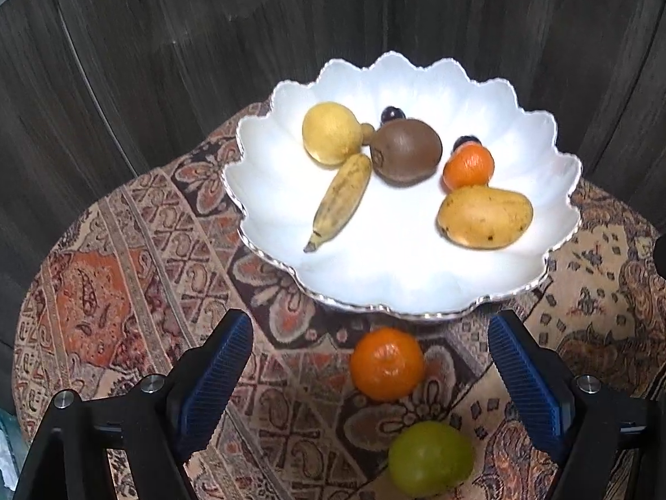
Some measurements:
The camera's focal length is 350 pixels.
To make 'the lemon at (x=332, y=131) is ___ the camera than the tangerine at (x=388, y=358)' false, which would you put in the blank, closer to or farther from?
Closer to.
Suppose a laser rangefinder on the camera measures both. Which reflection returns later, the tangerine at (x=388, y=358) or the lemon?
The lemon.
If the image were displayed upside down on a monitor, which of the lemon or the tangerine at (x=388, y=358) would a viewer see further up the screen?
The tangerine.
